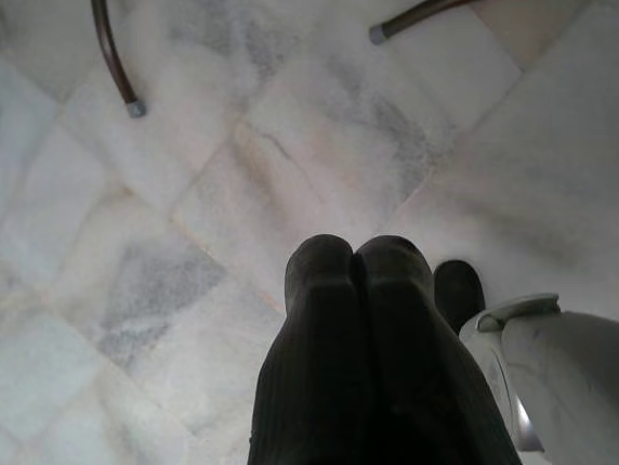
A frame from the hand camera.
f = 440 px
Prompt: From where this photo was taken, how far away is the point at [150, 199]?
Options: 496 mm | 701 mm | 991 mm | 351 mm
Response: 701 mm

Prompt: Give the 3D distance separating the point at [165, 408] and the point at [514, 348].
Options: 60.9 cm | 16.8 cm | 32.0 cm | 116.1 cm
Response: 60.9 cm

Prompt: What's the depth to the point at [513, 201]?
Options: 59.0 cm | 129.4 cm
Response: 59.0 cm

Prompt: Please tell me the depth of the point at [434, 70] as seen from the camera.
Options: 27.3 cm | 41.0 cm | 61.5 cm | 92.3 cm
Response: 61.5 cm

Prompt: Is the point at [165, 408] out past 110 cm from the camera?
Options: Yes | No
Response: No

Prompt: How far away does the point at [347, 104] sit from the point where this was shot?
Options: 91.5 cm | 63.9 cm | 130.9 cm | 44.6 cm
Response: 63.9 cm

